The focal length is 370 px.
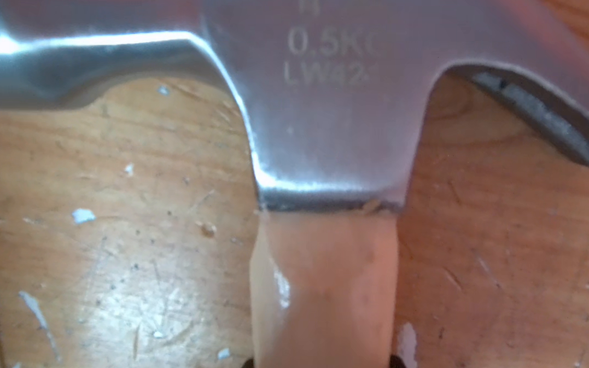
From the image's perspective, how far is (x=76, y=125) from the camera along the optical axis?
9.0 centimetres

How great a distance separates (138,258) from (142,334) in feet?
0.065

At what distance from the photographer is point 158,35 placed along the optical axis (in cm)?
6.2

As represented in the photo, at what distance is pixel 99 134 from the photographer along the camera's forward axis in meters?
0.090

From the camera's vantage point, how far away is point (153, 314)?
99 mm

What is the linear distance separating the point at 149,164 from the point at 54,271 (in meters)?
0.035

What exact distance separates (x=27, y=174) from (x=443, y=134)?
10.0cm

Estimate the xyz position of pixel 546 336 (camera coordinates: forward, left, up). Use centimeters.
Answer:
(9.9, -7.1, -4.0)

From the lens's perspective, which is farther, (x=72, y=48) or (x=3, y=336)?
(x=3, y=336)

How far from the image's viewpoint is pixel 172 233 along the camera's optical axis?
3.73 inches

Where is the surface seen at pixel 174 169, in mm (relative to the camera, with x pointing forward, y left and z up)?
(91, 29, 4)

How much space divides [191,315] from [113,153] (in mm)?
43

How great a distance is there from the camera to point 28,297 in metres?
0.099

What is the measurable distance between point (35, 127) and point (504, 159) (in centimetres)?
11.3

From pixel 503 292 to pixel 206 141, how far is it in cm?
8.6

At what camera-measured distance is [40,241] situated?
3.78 inches

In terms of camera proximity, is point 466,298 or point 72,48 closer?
point 72,48

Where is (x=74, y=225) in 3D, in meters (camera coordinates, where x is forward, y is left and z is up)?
(0.095, 0.053, -0.009)

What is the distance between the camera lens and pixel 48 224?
0.095 m

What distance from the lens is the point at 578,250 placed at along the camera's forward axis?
9.4 centimetres

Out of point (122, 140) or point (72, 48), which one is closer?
point (72, 48)
